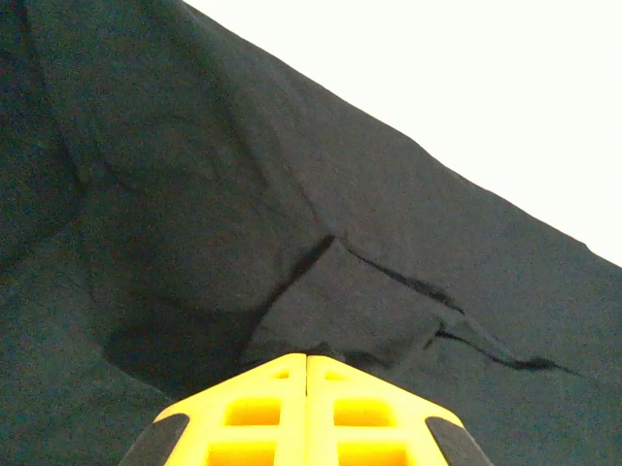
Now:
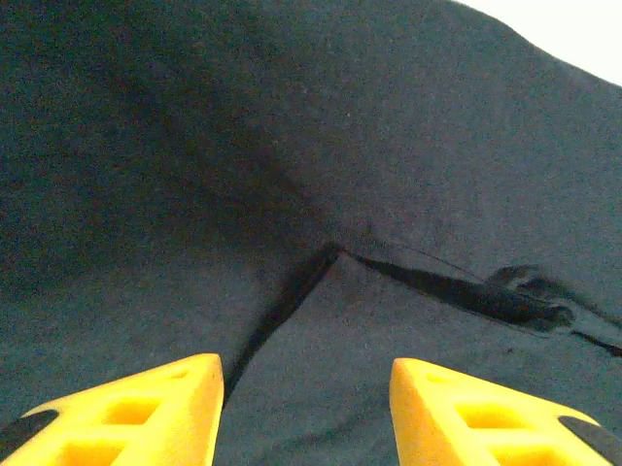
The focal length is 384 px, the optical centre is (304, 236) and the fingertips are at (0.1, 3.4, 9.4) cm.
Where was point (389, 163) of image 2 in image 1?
[356, 199]
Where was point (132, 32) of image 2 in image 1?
[239, 104]
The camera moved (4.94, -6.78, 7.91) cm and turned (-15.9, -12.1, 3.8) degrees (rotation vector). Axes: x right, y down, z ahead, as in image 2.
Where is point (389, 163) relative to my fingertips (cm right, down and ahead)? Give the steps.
Match in image 1: (356, 199)
Lens distortion: small
Without the rotation = (356, 199) rotated by (15.9, 12.1, -3.8) degrees = (443, 73)
Disparity in y = 73 − 163 = -90 px
Pixels from centre = 73 − 236 = -163 px
Depth = (focal length × move down − pixels from centre × move ahead) / disparity = (384 × (-6.78) − (-163) × 7.91) / (-90) = (-2603.52 − (-1289.33)) / (-90) = -1314.19 / (-90) = 14.6 cm
Right of the camera = (x − centre x) × depth / focal length = (389 − 304) × 14.6 / 384 = 3.2 cm
Down from the camera = (y − centre y) × depth / focal length = (163 − 236) × 14.6 / 384 = -2.8 cm
From the fingertips = (right, down, depth) − fingertips = (3.2, -2.8, 14.6) − (0.1, 3.4, 9.4) = (3.1, -6.2, 5.2) cm
If I closed now, would that point be between the fingertips? no
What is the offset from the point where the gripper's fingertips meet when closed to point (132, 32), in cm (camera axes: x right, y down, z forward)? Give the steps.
Match in image 1: (239, 104)
Lens distortion: small
Without the rotation = (239, 104) rotated by (15.9, 12.1, -3.8) degrees = (304, -25)
Disparity in x = 304 − 132 = 172 px
Pixels from centre = 304 − 304 = 0 px
Depth = (focal length × move right − pixels from centre × move ahead) / disparity = (384 × 4.94 − 0 × 7.91) / 172 = (1896.96 − 0) / 172 = 1896.96 / 172 = 11.0 cm
Right of the camera = (x − centre x) × depth / focal length = (132 − 304) × 11.0 / 384 = -4.9 cm
Down from the camera = (y − centre y) × depth / focal length = (32 − 236) × 11.0 / 384 = -5.8 cm
From the fingertips = (right, down, depth) − fingertips = (-4.9, -5.8, 11.0) − (0.1, 3.4, 9.4) = (-5.0, -9.2, 1.6) cm
If I closed now, would that point be between the fingertips? no
